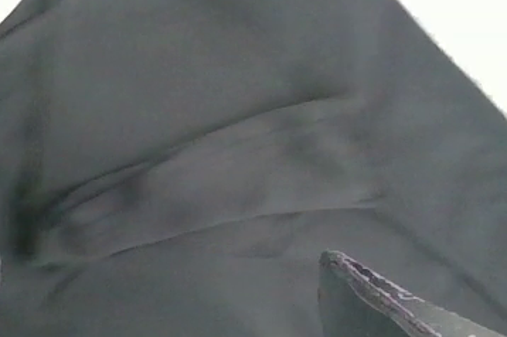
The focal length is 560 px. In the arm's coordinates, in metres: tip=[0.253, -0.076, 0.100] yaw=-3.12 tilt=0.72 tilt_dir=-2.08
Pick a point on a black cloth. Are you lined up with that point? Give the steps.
Black cloth: pixel (204, 105)
Where the gripper would land, going straight down: (77, 182)
Offset right in the picture ≈ 0.056 m
Offset up in the picture ≈ 0.030 m
Picture right, in the arm's axes = (cos(yaw), sin(yaw)) = (cos(-3.12), sin(-3.12)) = (-1.000, -0.022)
Picture up, in the arm's axes = (-sin(yaw), cos(yaw)) = (0.022, -1.000)
Move = offset right × picture right + offset up × picture up = 0.056 × (-1.000, -0.022) + 0.030 × (0.022, -1.000) = (-0.055, -0.031) m
Target = tip + move = (0.253, -0.076) + (-0.055, -0.031) = (0.198, -0.107) m
Length of the move = √((-0.055)² + (-0.031)²) = 0.063 m
Lined up (within 0.02 m)? 0.063 ≥ 0.02, so no
